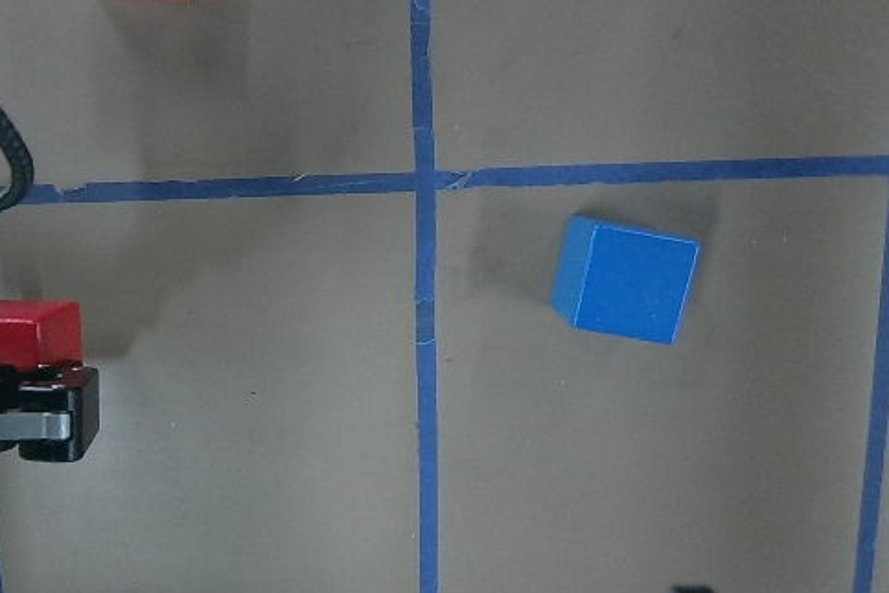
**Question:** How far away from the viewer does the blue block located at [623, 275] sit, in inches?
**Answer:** It's roughly 15.4 in from the lens.

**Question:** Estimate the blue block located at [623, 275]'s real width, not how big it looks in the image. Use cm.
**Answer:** Around 6.2 cm, I'd say.

